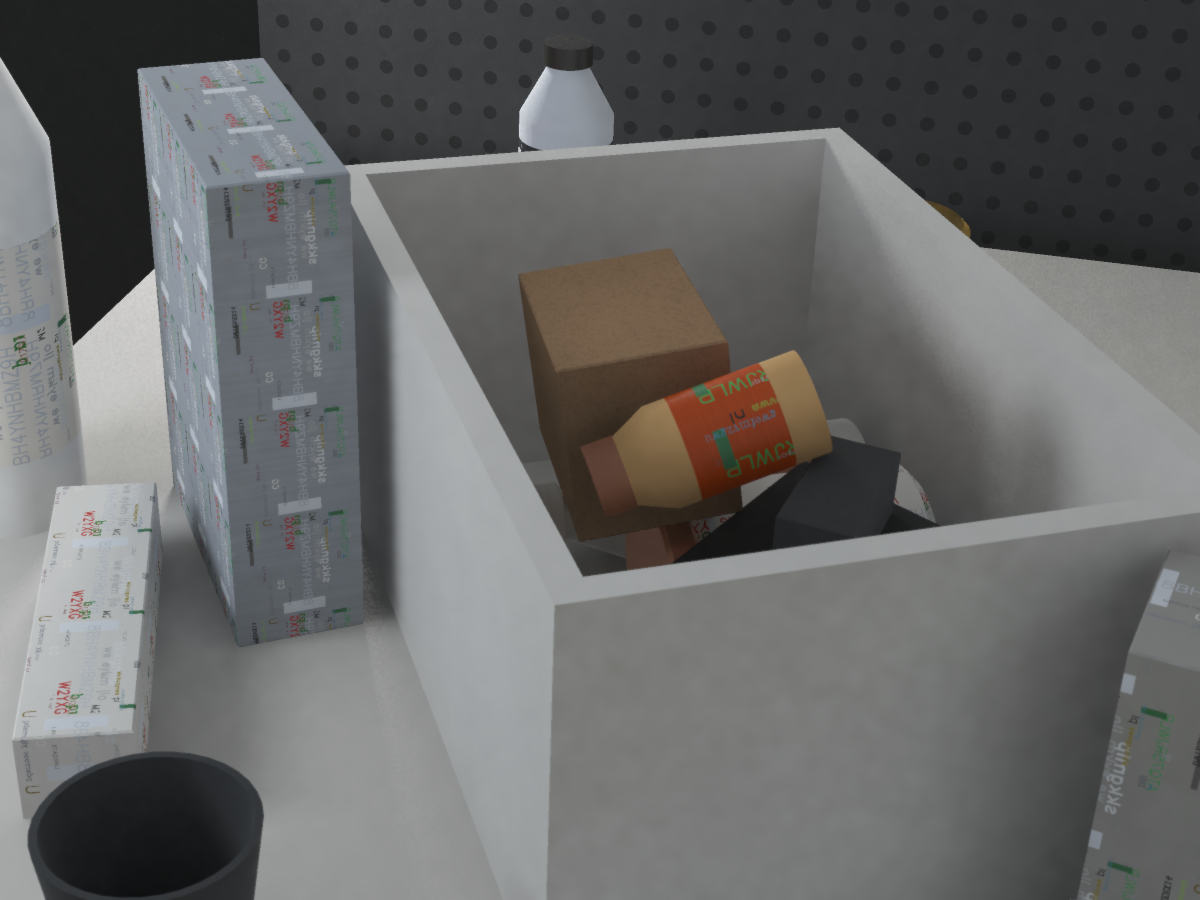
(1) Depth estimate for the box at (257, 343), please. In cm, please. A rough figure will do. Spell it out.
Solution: Seventy-nine centimetres.
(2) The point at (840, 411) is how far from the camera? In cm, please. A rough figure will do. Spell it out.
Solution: Ninety-nine centimetres.
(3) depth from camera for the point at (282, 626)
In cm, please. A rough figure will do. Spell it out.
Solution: Eighty-six centimetres.
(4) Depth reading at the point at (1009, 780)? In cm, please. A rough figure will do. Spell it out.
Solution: Sixty-nine centimetres.
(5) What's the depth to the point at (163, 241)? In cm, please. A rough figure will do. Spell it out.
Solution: Eighty-eight centimetres.
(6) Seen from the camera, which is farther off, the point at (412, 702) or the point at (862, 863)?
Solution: The point at (412, 702).
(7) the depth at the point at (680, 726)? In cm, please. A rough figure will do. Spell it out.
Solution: Sixty-three centimetres.
